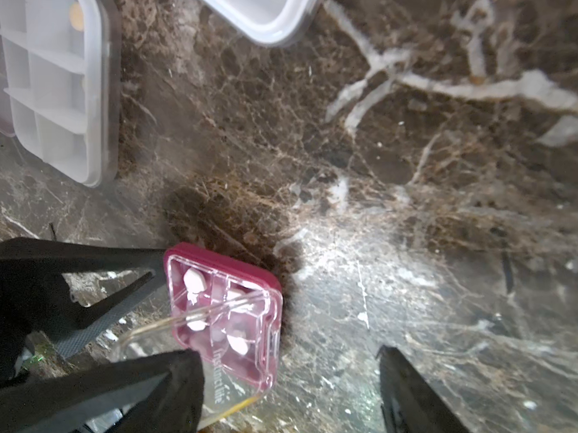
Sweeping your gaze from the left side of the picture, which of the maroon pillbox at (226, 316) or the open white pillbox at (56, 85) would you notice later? the maroon pillbox
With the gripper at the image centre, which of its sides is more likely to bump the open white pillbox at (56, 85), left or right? left
